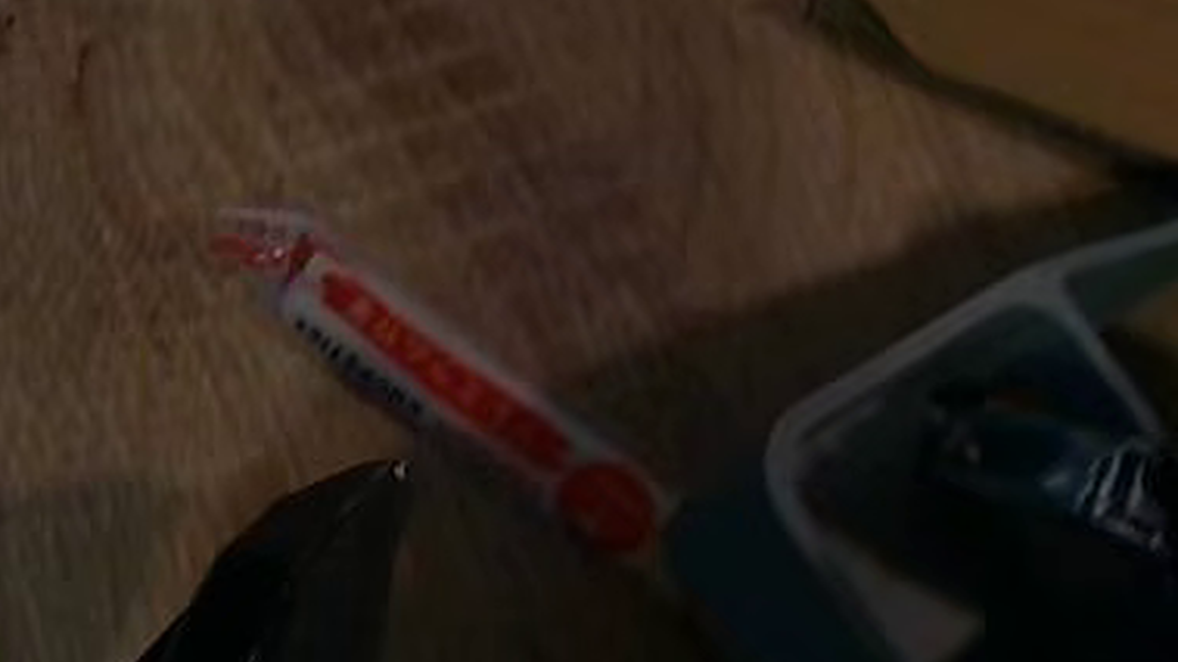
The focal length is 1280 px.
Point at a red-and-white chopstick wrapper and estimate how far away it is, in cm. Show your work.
Position in the image: (386, 346)
Endpoints: (408, 420), (465, 343)
Span in pixels = √((465 − 408)² + (420 − 343)²) = 96 px
Real span ≈ 1.1 cm
Distance = focal length × real span / span in pixels = 1280 × 1.1 / 96 = 14.7 cm
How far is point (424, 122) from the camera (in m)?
0.159
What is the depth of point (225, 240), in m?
0.149
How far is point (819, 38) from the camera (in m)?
0.172
